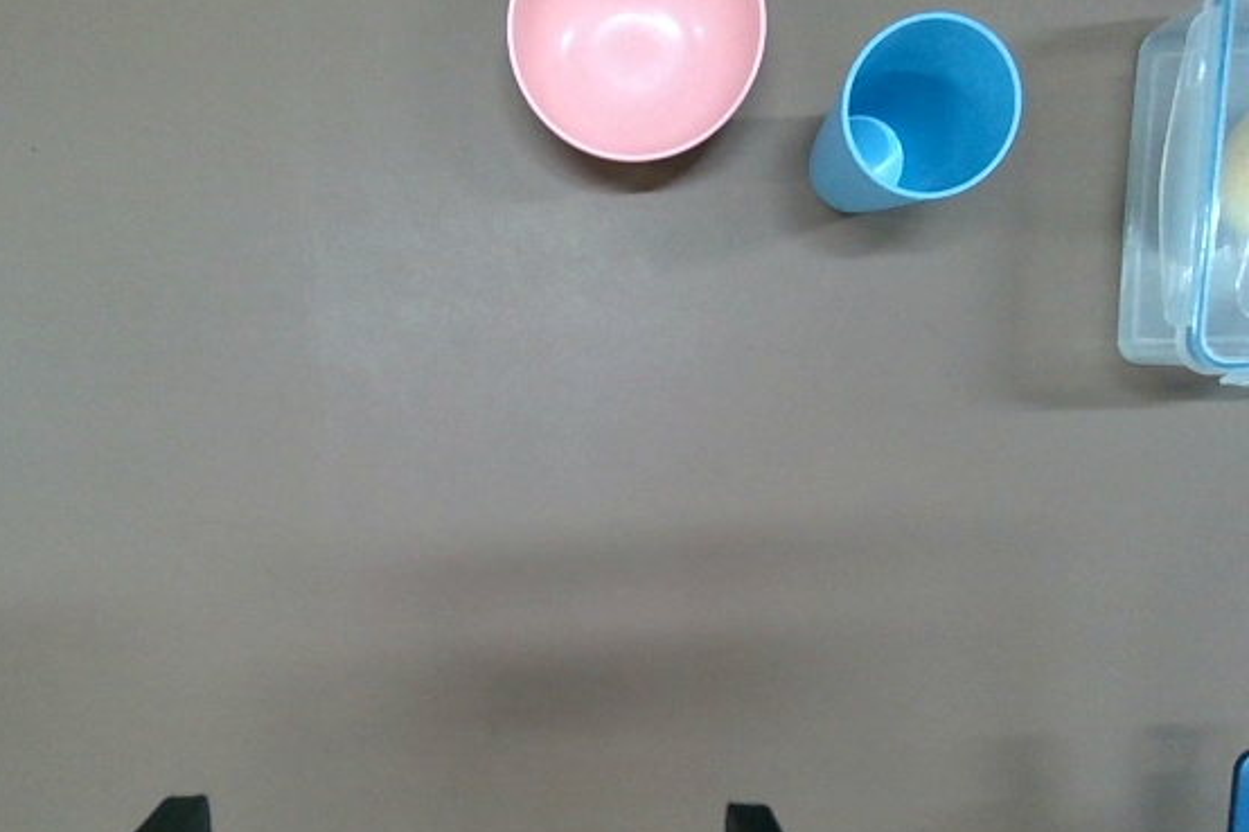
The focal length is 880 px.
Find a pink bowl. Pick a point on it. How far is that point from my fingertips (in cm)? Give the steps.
Where the fingertips would meet: pixel (475, 821), depth ≈ 16.4 cm
Pink bowl: pixel (634, 55), depth ≈ 49.0 cm
Forward = object depth - fingertip depth = 49.0 - 16.4 = 32.6 cm
Right of the fingertips ≈ 6.8 cm
Down from the fingertips ≈ -31.3 cm
Distance = √(forward² + right² + down²) = √(32.6² + 6.8² + (-31.3)²) = 45.7 cm
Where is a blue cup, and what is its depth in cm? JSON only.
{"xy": [920, 127], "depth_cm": 47.1}
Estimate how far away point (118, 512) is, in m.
0.548
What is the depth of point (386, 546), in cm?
54.4
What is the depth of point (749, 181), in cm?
50.8
